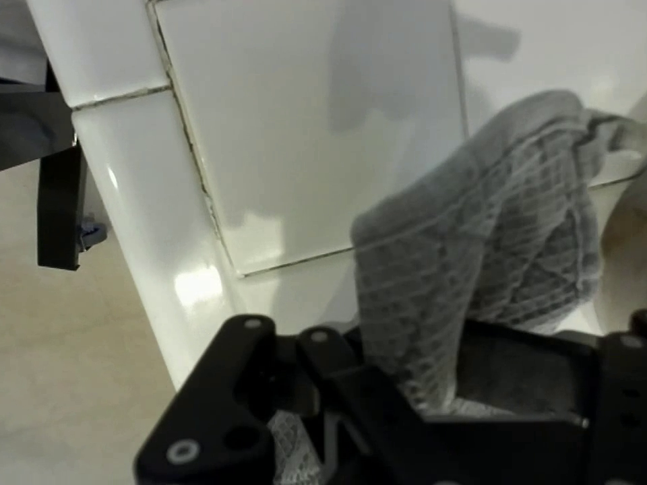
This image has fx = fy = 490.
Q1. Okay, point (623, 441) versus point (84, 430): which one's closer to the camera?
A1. point (623, 441)

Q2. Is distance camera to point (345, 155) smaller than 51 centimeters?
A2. Yes

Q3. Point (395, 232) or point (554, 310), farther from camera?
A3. point (554, 310)

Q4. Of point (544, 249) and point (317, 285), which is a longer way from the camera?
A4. point (317, 285)

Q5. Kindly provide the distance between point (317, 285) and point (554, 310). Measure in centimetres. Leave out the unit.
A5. 10.4

